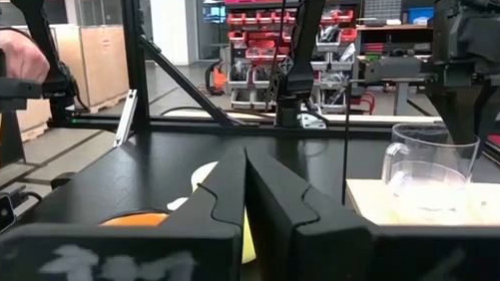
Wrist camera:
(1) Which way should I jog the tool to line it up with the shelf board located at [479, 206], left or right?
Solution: right
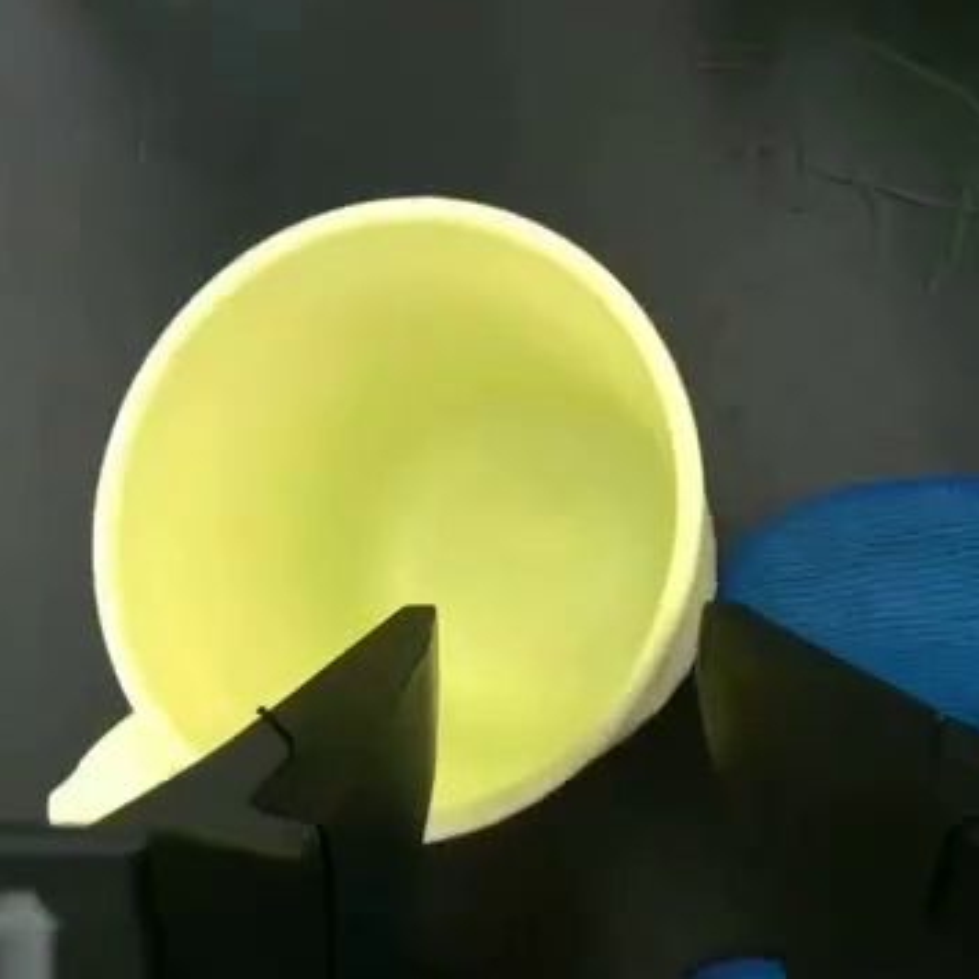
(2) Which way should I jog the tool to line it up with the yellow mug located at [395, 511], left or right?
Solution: left
